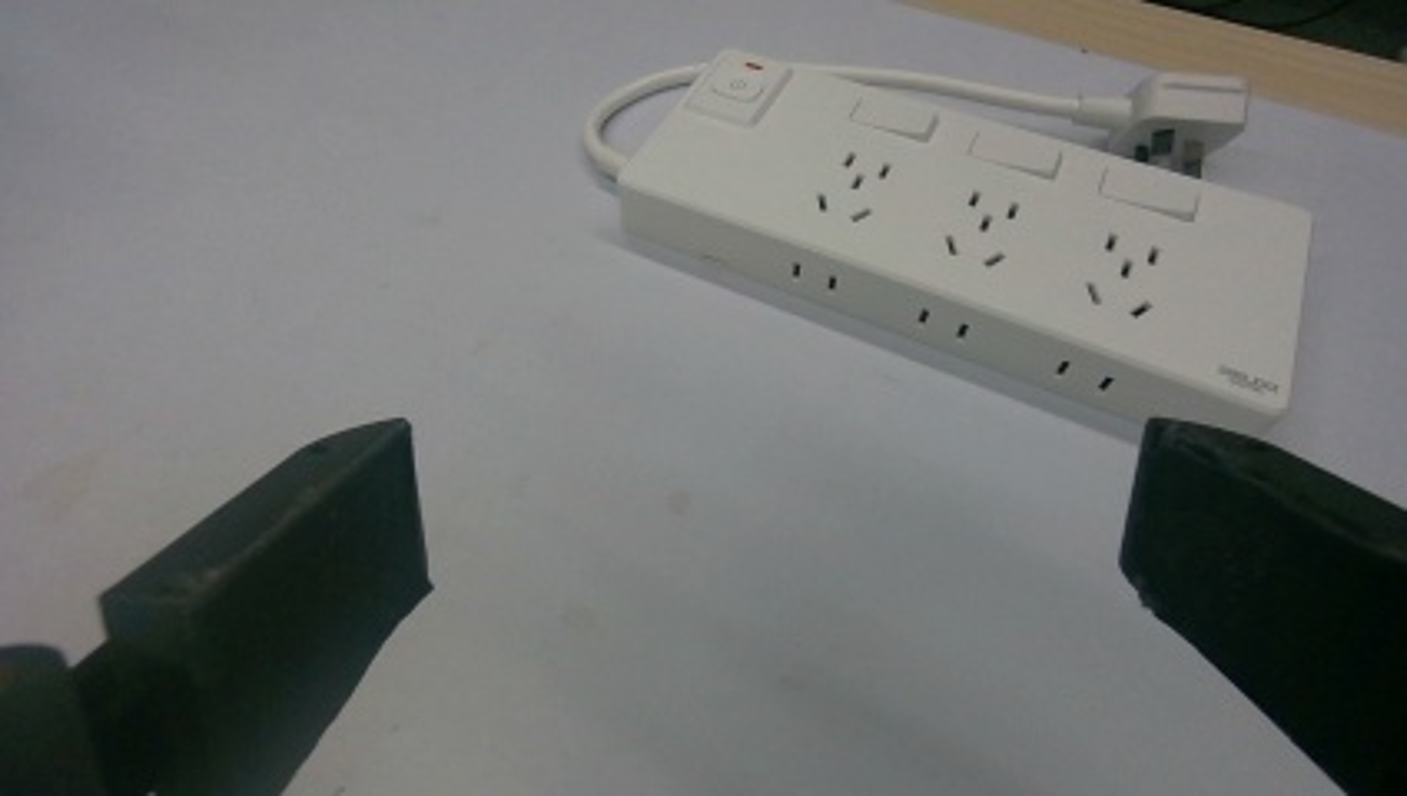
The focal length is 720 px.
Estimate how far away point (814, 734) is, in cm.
17.6
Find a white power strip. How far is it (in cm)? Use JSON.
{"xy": [1100, 273], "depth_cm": 21.9}
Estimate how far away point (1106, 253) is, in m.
0.223
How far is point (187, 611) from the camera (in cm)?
5.6
